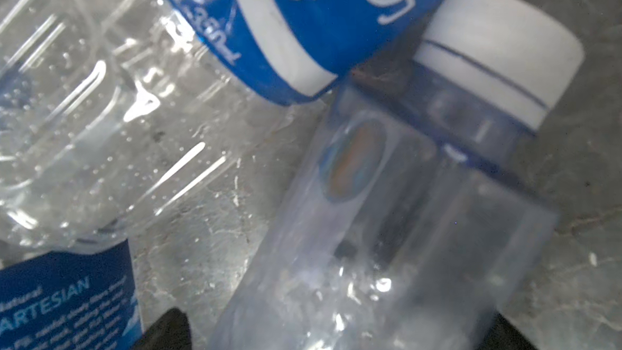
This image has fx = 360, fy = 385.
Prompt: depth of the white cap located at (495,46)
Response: 69 millimetres

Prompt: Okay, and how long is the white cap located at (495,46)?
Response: 29 millimetres

